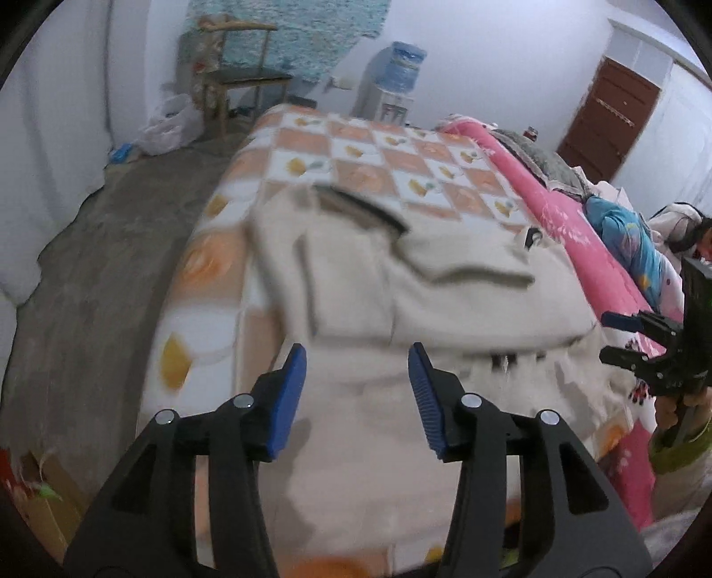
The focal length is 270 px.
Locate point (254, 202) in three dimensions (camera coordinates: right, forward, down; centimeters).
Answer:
(-12.4, 29.8, -9.7)

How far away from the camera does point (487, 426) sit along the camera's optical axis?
0.200 feet

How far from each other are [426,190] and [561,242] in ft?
1.060

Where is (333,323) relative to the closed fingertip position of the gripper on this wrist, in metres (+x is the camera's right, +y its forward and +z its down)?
(-0.020, 0.081, -0.003)

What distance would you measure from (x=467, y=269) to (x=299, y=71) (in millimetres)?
1904

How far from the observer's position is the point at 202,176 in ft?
3.398

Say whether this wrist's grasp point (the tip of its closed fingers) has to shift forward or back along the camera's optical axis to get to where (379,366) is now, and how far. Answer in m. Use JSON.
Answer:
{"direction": "forward", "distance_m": 0.081}

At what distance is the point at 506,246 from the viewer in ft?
1.137

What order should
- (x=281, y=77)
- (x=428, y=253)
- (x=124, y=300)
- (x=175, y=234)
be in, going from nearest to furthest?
1. (x=428, y=253)
2. (x=124, y=300)
3. (x=175, y=234)
4. (x=281, y=77)

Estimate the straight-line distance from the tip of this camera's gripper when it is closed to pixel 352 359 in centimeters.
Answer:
8.1

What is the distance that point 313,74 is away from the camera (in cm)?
147.5

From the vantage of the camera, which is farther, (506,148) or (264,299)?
(506,148)

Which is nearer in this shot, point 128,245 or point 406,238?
point 406,238

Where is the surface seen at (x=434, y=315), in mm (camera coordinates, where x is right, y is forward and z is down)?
(70, 243, 29)

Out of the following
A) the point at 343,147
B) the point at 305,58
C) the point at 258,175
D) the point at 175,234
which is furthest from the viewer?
the point at 305,58

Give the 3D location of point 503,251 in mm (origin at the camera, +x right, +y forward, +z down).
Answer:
(197, 335, -43)

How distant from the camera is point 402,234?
0.947 ft

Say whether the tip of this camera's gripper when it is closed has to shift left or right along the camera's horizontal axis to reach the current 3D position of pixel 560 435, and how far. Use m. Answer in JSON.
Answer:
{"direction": "right", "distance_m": 0.055}

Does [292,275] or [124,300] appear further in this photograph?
[124,300]

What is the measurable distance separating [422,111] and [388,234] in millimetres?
2029

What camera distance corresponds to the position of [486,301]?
28.6 cm

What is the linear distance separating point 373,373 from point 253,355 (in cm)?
9.5

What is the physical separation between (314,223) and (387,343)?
5.49 inches

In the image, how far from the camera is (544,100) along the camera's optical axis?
1.740m

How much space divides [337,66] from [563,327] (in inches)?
81.01

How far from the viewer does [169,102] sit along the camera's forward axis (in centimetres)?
108.1

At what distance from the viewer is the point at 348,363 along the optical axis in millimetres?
205
